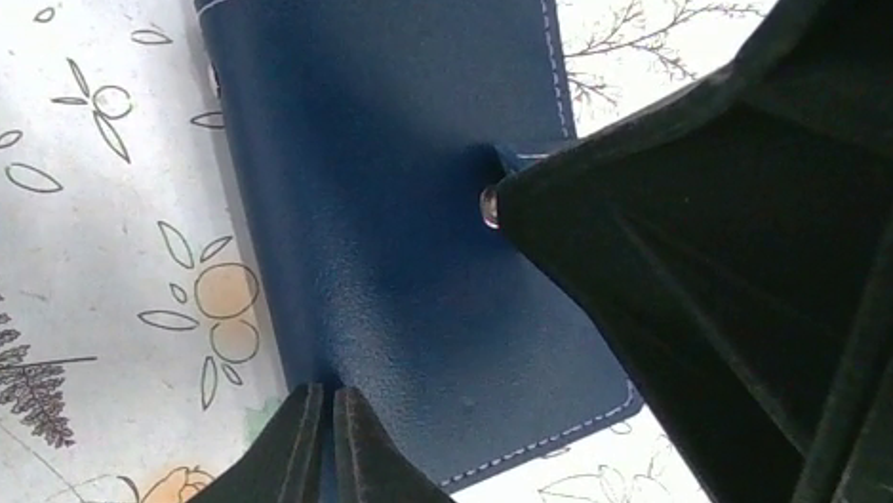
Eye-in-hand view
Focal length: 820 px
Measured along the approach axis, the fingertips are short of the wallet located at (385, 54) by 5.3cm.
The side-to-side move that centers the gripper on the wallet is 1.1cm to the right.
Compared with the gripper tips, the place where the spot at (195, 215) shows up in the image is higher.
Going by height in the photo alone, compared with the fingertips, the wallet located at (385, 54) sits higher.
